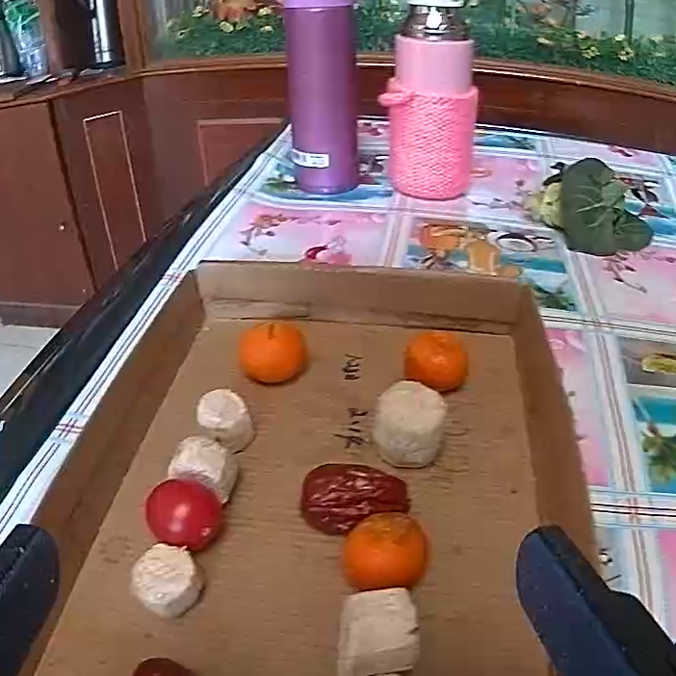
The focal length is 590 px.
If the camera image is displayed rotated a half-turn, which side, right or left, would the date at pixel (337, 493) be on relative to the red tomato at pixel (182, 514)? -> left
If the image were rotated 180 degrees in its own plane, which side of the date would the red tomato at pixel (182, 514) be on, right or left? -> right
